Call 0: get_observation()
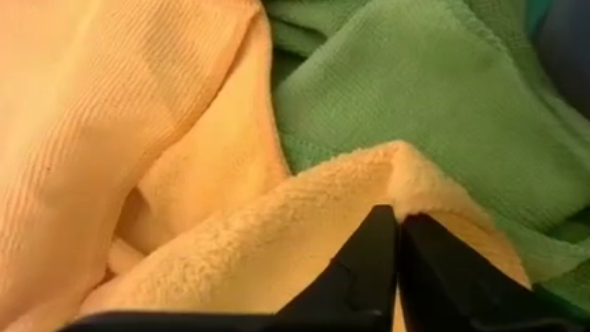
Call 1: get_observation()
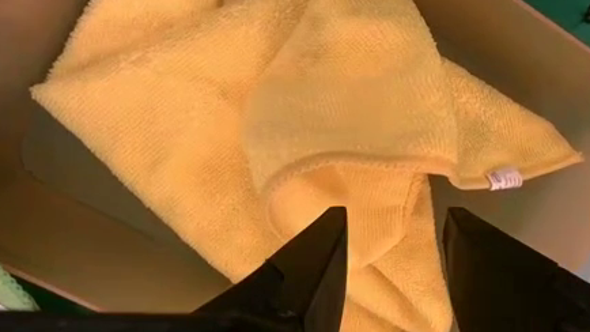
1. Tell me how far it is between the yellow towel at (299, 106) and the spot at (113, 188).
4.4 inches
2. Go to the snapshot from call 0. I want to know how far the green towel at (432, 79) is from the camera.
5.6 inches
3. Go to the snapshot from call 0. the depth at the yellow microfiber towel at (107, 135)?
6.5 inches
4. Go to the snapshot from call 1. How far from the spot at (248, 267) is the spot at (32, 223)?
3.7 inches
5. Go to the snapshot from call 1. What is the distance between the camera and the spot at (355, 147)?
6.5 inches
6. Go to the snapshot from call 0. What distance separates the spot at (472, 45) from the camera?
5.3 inches
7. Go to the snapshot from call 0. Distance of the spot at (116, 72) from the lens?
6.6 inches
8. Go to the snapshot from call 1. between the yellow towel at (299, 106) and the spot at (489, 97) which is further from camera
the spot at (489, 97)
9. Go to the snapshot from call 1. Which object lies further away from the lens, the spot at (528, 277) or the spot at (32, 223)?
the spot at (32, 223)
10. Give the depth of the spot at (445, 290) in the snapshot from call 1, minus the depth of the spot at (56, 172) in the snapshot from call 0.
2.0 inches
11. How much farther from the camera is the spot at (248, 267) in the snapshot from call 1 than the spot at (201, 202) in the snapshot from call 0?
1.9 inches
